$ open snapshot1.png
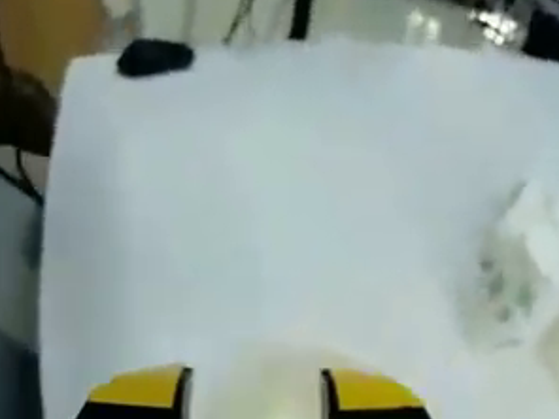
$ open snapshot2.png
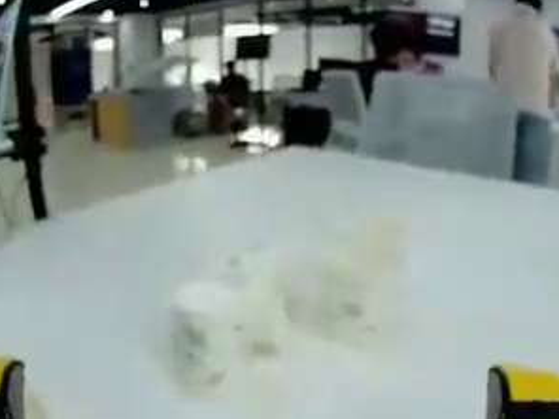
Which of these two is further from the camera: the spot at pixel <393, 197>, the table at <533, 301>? the spot at pixel <393, 197>
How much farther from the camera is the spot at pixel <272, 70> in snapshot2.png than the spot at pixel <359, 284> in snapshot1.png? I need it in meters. 5.775 metres
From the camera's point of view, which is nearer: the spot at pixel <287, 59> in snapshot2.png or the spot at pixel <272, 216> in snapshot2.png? the spot at pixel <272, 216> in snapshot2.png
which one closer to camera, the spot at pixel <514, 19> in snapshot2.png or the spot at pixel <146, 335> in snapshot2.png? the spot at pixel <146, 335> in snapshot2.png
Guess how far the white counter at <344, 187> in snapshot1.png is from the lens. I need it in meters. approximately 0.347 metres
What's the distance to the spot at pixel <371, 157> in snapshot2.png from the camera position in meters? approximately 1.132 metres
